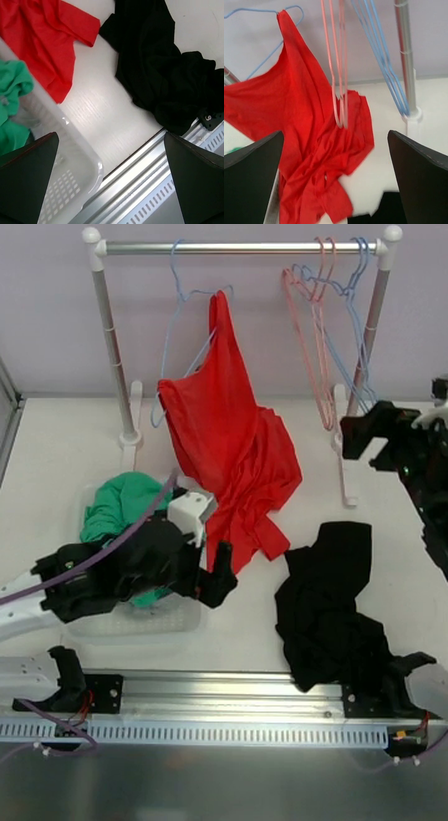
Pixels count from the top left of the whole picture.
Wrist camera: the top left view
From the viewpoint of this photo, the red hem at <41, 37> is 313mm away.
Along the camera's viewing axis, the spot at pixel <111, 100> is 386mm out.
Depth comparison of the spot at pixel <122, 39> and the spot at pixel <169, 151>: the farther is the spot at pixel <122, 39>.
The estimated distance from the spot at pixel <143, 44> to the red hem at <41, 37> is 194mm.
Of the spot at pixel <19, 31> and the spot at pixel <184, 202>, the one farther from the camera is the spot at pixel <19, 31>.
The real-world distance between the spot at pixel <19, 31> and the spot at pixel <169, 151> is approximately 294mm.
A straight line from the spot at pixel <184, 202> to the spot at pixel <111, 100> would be 292mm long.
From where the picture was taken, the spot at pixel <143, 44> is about 371mm away.
